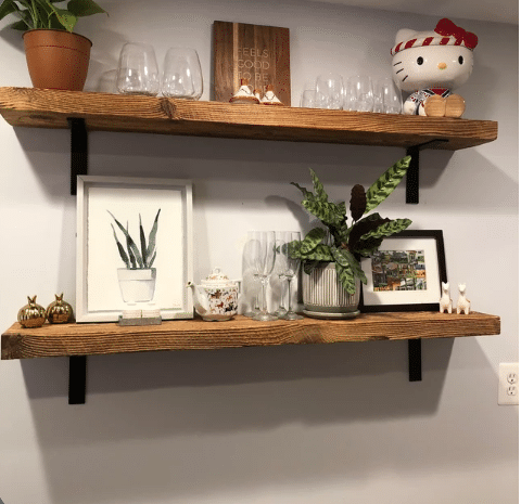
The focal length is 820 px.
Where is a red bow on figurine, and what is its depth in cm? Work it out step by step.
Pixel: (456, 33)
Edges: (437, 23), (477, 44)
Span in the image = sqrt((477 - 437)^2 + (44 - 23)^2) = 45 px
Real span: about 11.3 cm
Distance = focal length * real span / span in the image = 820 * 11.3 / 45 = 205.9 cm
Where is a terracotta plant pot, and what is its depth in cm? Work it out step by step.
Pixel: (56, 59)
Edges: (23, 36), (86, 76)
Span in the image = sqrt((86 - 23)^2 + (76 - 36)^2) = 75 px
Real span: about 17.0 cm
Distance = focal length * real span / span in the image = 820 * 17.0 / 75 = 185.9 cm
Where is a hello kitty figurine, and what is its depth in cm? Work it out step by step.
Pixel: (433, 68)
Edges: (426, 115), (441, 20)
Span in the image = sqrt((441 - 426)^2 + (115 - 20)^2) = 96 px
Real span: about 24.7 cm
Distance = focal length * real span / span in the image = 820 * 24.7 / 96 = 211.0 cm
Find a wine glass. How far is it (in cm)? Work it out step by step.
Pixel: (264, 267)
Edges: (263, 231), (264, 320)
Span in the image = sqrt((264 - 263)^2 + (320 - 231)^2) = 89 px
Real span: about 22.1 cm
Distance = focal length * real span / span in the image = 820 * 22.1 / 89 = 203.6 cm
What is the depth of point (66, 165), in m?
2.034
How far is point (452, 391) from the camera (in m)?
2.279
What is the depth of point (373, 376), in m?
2.219
